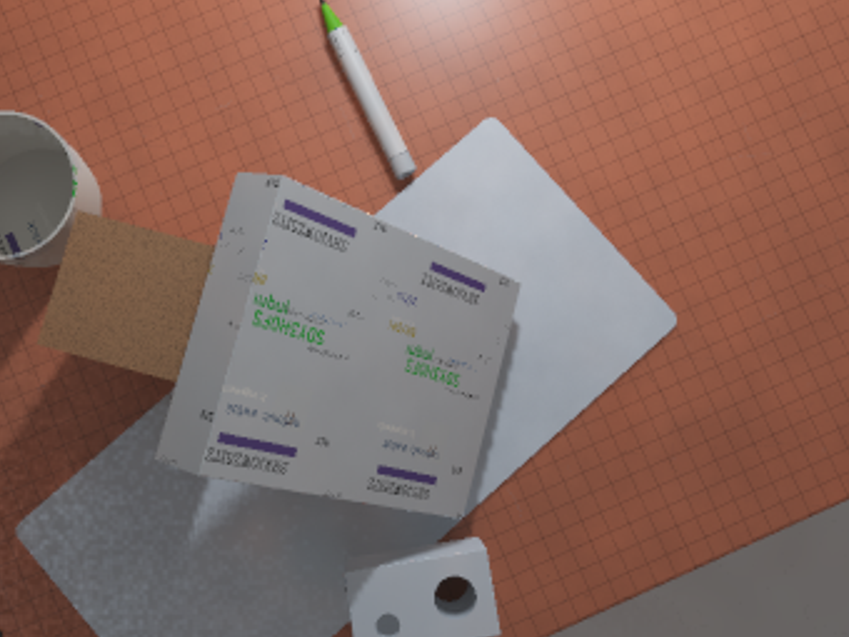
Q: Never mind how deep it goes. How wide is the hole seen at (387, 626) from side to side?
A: 16 millimeters.
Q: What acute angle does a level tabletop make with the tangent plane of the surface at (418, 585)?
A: 0°.
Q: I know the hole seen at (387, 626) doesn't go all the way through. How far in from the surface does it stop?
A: 10 millimeters.
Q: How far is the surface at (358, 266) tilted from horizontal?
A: 48°.
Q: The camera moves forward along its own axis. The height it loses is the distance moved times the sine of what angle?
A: 85°.
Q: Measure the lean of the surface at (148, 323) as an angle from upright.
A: 90°.
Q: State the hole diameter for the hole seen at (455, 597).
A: 27 millimeters.
